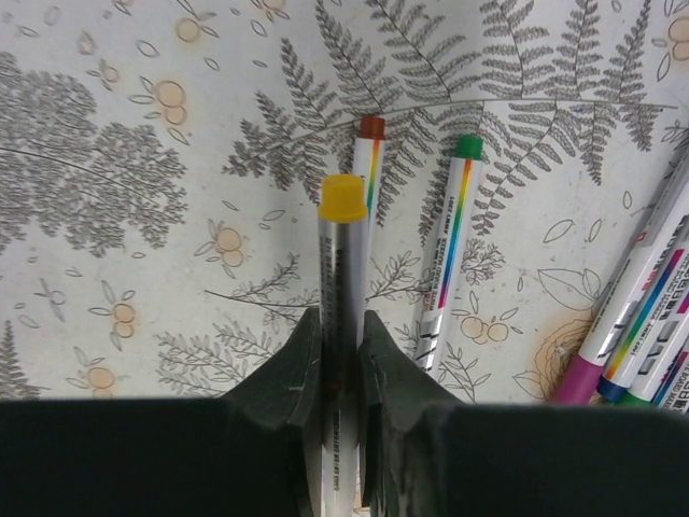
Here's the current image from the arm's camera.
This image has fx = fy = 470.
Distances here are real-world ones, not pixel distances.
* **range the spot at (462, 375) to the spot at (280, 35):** 15.1 centimeters
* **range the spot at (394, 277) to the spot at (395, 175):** 4.0 centimeters
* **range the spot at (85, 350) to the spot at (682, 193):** 24.9 centimeters
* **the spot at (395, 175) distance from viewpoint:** 17.6 centimeters
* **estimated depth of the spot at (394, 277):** 18.6 centimeters
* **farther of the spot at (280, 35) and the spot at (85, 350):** The spot at (85, 350)
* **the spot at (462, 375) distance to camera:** 19.4 centimeters
